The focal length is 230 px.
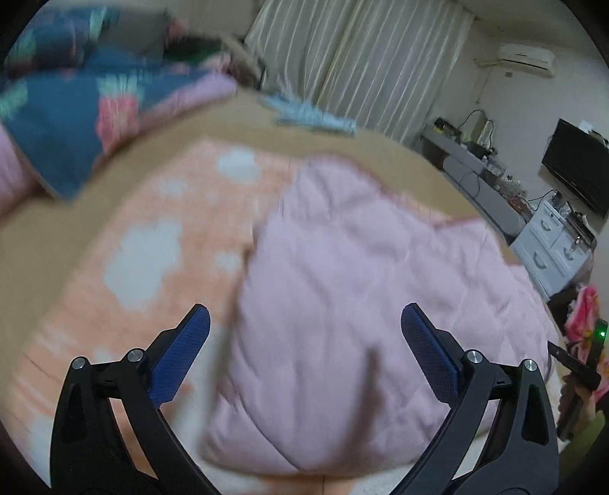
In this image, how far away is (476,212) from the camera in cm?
95.2

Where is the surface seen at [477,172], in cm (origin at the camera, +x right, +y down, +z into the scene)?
(173.5, -70.2, 180.0)

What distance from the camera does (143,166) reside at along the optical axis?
0.375 metres

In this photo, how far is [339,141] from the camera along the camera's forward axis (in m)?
0.903

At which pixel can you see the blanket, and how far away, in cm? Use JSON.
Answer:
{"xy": [160, 236], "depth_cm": 26.9}

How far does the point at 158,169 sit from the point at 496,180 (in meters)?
2.458

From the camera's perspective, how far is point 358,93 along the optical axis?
7.075 ft

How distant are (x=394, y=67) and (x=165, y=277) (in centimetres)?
283.0

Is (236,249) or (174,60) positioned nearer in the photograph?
(236,249)

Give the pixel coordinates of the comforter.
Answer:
(353, 289)

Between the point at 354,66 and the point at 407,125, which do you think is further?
the point at 407,125

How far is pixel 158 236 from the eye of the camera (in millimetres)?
268

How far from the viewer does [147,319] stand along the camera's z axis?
0.184 metres

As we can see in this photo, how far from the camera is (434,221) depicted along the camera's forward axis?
57.2 cm

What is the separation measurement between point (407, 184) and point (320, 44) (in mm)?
2102

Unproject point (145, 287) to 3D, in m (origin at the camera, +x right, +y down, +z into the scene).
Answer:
(-0.173, 0.049, 0.209)

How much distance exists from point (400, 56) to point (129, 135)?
2732mm

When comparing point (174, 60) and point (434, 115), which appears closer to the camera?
point (174, 60)

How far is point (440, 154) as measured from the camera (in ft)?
7.367
